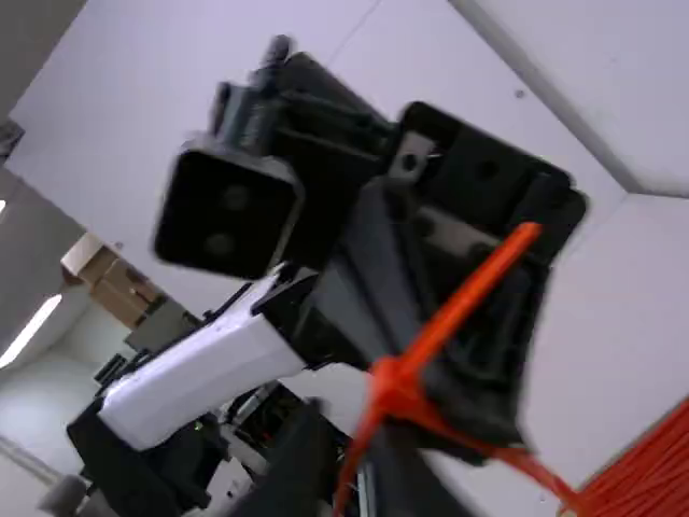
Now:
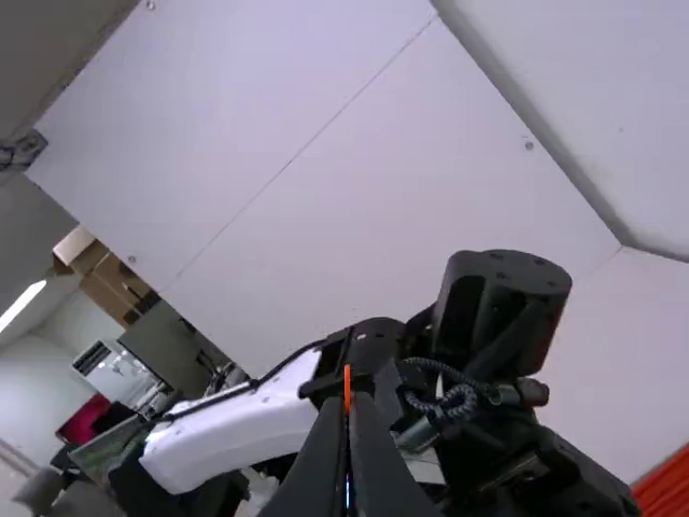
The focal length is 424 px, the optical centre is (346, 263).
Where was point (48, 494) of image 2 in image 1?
[72, 500]
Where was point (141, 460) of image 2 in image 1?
[100, 414]
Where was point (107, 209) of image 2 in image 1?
[90, 195]
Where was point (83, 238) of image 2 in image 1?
[89, 246]
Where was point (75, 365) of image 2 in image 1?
[96, 378]
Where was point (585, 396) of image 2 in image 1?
[596, 347]
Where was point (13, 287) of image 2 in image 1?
[29, 303]
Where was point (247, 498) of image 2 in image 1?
[227, 459]
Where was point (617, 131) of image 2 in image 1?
[609, 61]
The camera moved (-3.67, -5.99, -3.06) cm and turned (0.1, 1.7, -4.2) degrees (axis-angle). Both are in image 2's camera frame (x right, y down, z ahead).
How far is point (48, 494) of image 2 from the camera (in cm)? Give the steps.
Match in image 1: (72, 500)
Lens distortion: small
Without the rotation = (72, 500) rotated by (-0.1, -1.7, 4.2) degrees = (36, 484)
Shift in x = 36 − 48 = -12 px
Pixels from centre = 36 − 346 = -310 px
Depth = (focal length × move right − pixels from centre × move ahead) ÷ shift = (424 × (-3.67) − (-310) × (-3.06)) ÷ (-12) = (-1556.08 − 948.6) ÷ (-12) = -2504.68 ÷ (-12) = 208.7 cm
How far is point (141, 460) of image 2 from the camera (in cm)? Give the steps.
Match in image 1: (100, 414)
Lens distortion: small
Without the rotation = (100, 414) rotated by (-0.1, -1.7, 4.2) degrees = (72, 398)
Shift in x = 72 − 141 = -69 px
Pixels from centre = 72 − 346 = -274 px
Depth = (focal length × move right − pixels from centre × move ahead) ÷ shift = (424 × (-3.67) − (-274) × (-3.06)) ÷ (-69) = (-1556.08 − 838.44) ÷ (-69) = -2394.52 ÷ (-69) = 34.7 cm
